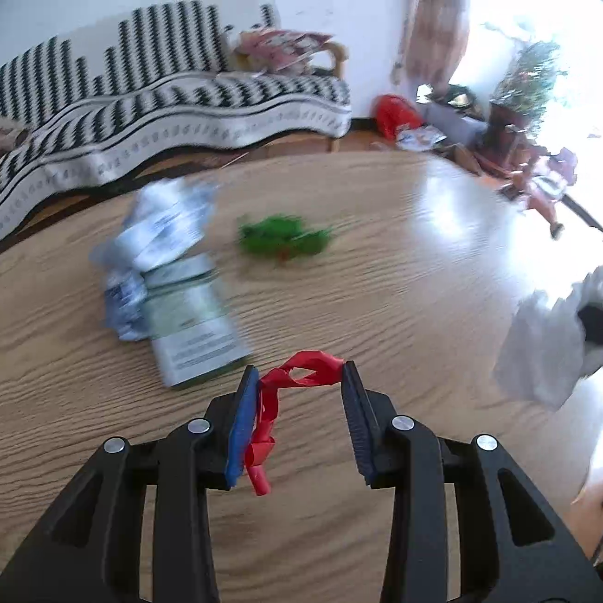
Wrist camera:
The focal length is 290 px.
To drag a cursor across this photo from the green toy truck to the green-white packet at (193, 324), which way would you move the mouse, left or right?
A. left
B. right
A.
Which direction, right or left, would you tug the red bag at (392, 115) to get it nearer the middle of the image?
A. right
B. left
B.
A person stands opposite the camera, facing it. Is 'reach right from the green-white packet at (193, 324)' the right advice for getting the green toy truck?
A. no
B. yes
A.
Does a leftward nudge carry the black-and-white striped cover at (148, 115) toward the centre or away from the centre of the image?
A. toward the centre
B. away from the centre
B.
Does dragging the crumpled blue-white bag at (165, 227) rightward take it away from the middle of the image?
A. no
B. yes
A.
